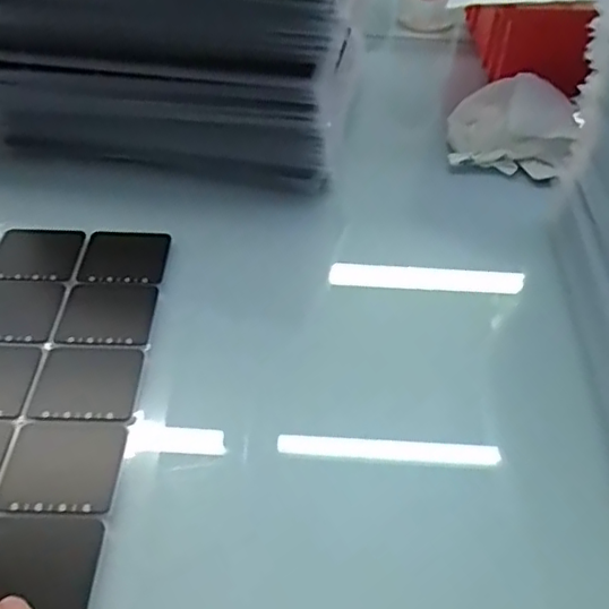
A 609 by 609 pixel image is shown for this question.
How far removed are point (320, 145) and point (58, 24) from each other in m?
0.193

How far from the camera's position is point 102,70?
0.452 m

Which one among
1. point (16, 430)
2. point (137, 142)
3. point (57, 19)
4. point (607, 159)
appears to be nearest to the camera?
point (16, 430)

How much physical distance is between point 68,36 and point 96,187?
0.110 m

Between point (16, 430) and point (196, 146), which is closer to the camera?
point (16, 430)

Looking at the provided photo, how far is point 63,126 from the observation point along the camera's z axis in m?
0.485

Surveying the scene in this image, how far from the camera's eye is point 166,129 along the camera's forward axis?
46.5 cm

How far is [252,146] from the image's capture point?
0.475m

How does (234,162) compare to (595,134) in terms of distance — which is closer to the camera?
(595,134)

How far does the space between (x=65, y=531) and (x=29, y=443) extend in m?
0.055

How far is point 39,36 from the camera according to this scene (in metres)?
0.434

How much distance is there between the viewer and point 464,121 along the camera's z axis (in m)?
0.538

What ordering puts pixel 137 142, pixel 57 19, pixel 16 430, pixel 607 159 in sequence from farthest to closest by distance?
pixel 137 142 > pixel 57 19 > pixel 607 159 > pixel 16 430

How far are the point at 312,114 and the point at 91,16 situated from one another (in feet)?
0.528

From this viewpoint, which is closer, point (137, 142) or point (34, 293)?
point (34, 293)

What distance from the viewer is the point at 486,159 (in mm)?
518

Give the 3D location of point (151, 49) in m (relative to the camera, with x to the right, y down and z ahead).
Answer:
(-0.114, -0.191, 0.486)

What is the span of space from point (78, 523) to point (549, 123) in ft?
1.416

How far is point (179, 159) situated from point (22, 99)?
118 mm

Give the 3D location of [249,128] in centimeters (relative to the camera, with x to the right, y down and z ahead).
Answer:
(-3.9, -12.6, 46.6)

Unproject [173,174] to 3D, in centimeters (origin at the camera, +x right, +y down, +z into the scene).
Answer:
(-9.9, -9.9, 49.5)

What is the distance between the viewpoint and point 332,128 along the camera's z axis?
478 millimetres

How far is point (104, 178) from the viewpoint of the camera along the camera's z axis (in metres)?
0.499
